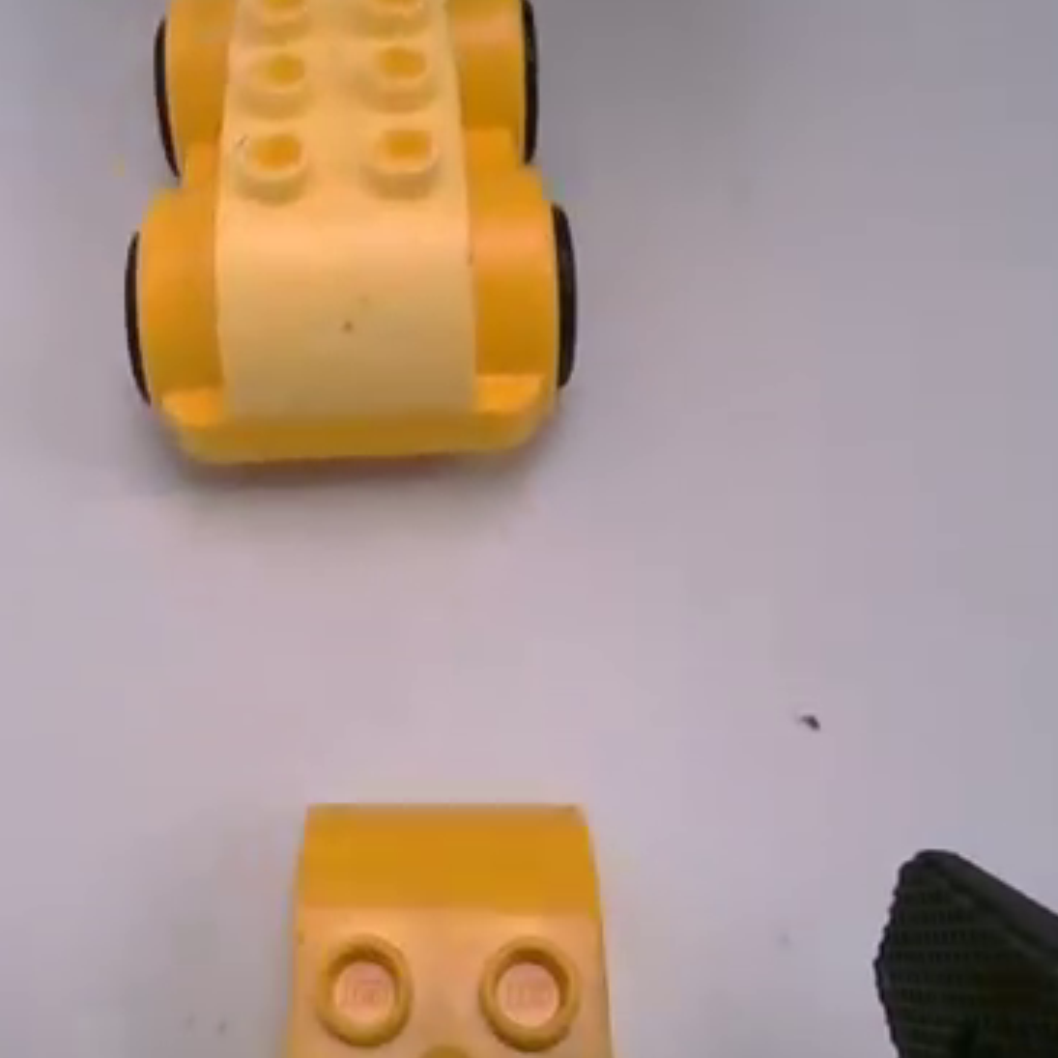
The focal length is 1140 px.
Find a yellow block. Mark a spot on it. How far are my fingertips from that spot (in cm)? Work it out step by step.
Where the fingertips would meet: pixel (387, 923), depth ≈ 9.5 cm
Yellow block: pixel (450, 1050), depth ≈ 10.8 cm
Ahead = object depth − fingertip depth = 10.8 − 9.5 = 1.3 cm
Right of the fingertips ≈ 0.6 cm
Down from the fingertips ≈ 1.7 cm
Total distance = √(ahead² + right² + down²) = √(1.3² + 0.6² + 1.7²) = 2.2 cm
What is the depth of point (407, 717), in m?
0.147
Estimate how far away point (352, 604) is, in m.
0.156
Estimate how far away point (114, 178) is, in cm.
20.2
